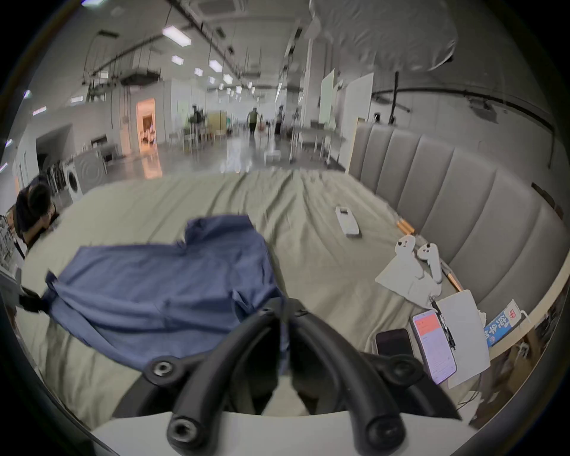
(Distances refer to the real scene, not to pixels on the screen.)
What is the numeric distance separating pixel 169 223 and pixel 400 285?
64.4 centimetres

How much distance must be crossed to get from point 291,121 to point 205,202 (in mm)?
7011

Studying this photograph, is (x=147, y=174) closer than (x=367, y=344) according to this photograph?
No

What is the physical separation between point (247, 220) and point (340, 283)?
277 millimetres

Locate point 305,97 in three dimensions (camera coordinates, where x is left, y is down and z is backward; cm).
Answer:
(-66.3, -431.9, -446.2)

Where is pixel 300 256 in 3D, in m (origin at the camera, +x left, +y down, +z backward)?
(-0.035, 0.064, -0.378)

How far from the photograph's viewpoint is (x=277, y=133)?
615.1cm

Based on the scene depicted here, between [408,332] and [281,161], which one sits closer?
[408,332]

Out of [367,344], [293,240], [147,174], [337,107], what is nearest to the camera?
[367,344]

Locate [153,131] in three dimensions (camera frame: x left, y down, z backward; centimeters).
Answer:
(543.7, -396.6, -476.8)

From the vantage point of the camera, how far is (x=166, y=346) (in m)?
0.178

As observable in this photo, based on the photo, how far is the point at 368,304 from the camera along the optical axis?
27.8 centimetres

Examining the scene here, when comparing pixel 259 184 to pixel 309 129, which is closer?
pixel 259 184

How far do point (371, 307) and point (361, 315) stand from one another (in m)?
0.030

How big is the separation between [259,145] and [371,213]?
5.017 metres

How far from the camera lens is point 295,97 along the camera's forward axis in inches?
219.80

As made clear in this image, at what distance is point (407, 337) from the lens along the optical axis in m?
0.209

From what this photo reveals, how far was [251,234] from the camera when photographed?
0.417 m

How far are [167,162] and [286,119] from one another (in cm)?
491.6

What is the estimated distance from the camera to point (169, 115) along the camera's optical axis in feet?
14.897

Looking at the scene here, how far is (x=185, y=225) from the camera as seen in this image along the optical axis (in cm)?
43.7

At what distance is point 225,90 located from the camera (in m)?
5.107

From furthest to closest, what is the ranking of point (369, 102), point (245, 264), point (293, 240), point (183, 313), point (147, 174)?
point (147, 174) > point (369, 102) > point (293, 240) > point (245, 264) > point (183, 313)
